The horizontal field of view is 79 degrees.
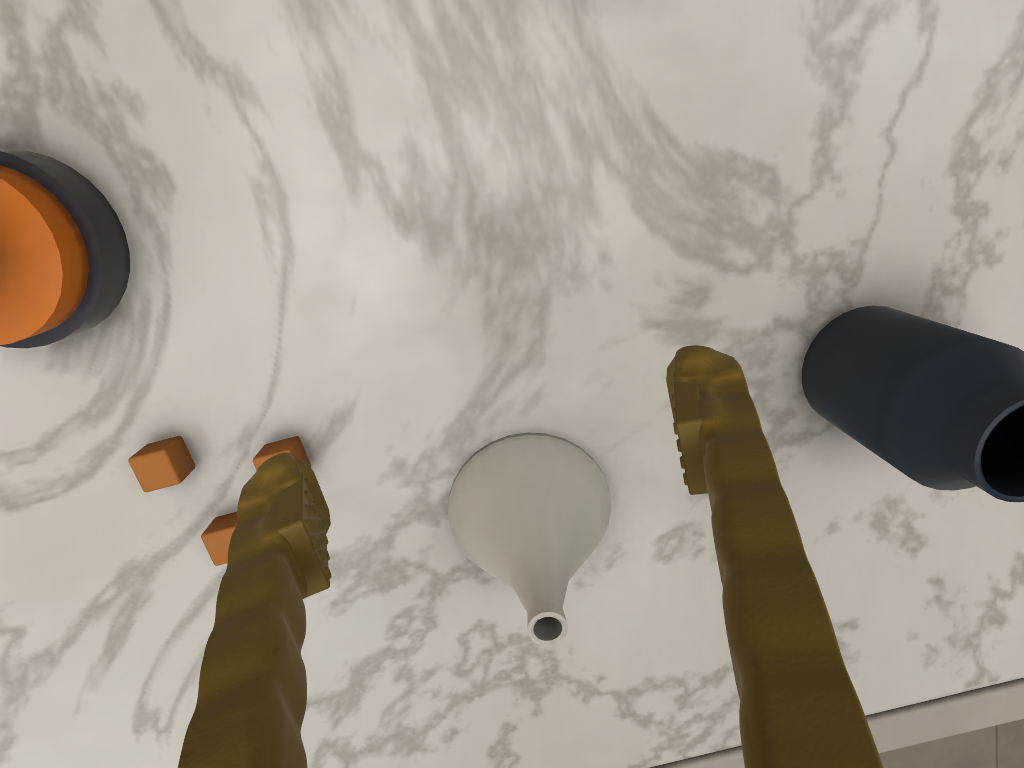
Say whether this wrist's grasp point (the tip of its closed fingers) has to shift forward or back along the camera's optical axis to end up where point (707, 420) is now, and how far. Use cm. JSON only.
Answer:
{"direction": "back", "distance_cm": 4.2}

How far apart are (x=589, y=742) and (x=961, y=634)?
0.967 feet

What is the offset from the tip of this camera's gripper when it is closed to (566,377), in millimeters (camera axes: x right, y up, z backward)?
(39, 20, -222)

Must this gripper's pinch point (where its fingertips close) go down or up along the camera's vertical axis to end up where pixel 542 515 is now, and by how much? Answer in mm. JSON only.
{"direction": "down", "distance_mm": 60}

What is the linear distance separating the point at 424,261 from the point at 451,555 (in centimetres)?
20.1

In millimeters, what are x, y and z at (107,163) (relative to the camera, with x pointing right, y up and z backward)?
(-222, 121, -344)

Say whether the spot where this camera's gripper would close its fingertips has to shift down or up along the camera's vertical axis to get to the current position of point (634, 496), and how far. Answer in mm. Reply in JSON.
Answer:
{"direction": "down", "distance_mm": 61}

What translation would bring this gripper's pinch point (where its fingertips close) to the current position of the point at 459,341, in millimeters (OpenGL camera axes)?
(-27, 42, -212)

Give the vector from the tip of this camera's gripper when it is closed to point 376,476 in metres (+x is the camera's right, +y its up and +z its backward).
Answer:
(-0.084, -0.045, -0.237)

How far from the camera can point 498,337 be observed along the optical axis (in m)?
0.385

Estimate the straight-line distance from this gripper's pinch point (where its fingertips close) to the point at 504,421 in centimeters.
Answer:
23.0

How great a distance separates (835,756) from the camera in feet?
0.193

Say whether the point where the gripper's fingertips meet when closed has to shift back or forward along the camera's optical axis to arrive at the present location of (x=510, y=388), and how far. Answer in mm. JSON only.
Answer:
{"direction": "forward", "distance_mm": 223}

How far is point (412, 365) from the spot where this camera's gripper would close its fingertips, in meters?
0.224

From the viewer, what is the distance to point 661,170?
359 mm

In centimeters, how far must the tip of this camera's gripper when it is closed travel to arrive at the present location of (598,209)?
23.1

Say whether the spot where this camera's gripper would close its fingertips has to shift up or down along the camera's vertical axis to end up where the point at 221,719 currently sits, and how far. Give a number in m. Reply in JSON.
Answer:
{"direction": "down", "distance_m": 0.030}

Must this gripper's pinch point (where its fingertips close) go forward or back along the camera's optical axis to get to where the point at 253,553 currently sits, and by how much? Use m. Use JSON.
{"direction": "back", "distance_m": 0.043}

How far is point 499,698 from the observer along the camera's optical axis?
471 mm

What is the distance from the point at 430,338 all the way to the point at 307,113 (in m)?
0.141
